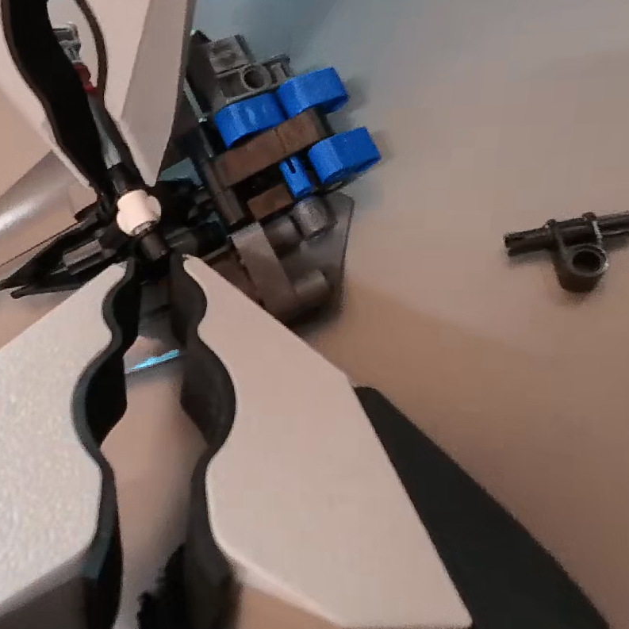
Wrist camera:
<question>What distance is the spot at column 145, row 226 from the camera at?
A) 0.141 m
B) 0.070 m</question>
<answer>A</answer>
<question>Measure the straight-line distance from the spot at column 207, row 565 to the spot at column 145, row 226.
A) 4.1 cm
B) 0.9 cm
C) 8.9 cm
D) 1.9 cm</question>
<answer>C</answer>
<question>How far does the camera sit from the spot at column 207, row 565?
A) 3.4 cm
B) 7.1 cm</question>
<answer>B</answer>
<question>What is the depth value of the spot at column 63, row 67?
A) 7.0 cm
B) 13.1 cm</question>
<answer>B</answer>
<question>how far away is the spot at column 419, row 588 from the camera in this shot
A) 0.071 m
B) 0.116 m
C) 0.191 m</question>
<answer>A</answer>
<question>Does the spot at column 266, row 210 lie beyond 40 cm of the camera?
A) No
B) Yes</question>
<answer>A</answer>
